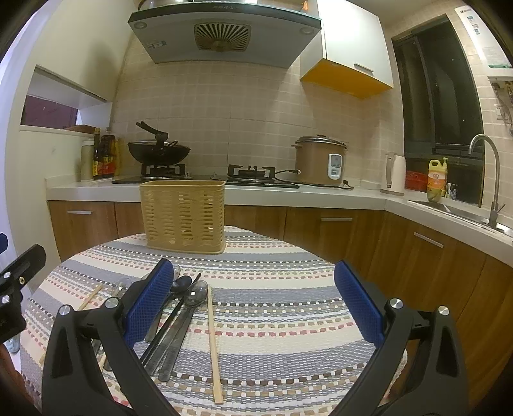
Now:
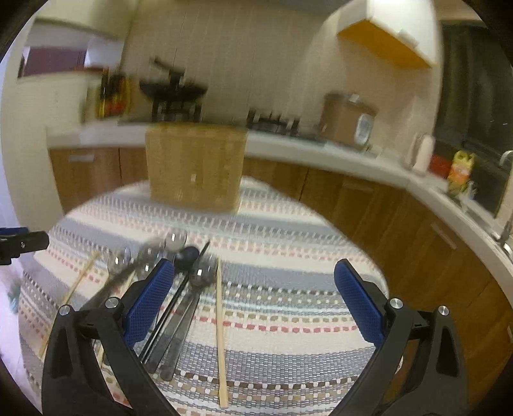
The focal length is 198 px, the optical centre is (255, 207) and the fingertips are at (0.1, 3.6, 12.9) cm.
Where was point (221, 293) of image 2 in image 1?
[212, 311]
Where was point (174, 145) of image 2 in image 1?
[164, 195]
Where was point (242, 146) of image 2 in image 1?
[221, 190]
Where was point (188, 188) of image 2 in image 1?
[178, 233]
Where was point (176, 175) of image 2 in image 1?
[168, 222]
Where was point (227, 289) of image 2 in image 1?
[217, 307]
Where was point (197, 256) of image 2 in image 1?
[190, 284]
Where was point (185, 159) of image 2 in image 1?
[174, 207]
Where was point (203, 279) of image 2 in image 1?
[196, 300]
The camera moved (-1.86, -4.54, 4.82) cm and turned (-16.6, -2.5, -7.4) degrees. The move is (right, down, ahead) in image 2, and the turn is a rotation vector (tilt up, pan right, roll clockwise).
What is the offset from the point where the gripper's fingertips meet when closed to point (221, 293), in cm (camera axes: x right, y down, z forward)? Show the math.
In image 1: (212, 311)
Lens distortion: too large to triangulate
Depth ≈ 22.2 cm
Right of the camera ≈ -4.1 cm
Down from the camera ≈ 10.5 cm
From the fingertips = (right, down, depth) − fingertips = (-4.1, 10.5, 22.2) − (0.1, 3.6, 12.9) = (-4.2, 6.9, 9.3) cm
If I closed now, would that point be between the fingertips? no
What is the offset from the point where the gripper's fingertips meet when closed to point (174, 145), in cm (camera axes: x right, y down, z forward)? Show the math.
In image 1: (164, 195)
Lens distortion: too large to triangulate
Depth ≈ 30.1 cm
Right of the camera ≈ -13.6 cm
Down from the camera ≈ -10.6 cm
From the fingertips = (right, down, depth) − fingertips = (-13.6, -10.6, 30.1) − (0.1, 3.6, 12.9) = (-13.7, -14.2, 17.2) cm
If I closed now, would that point be between the fingertips? no
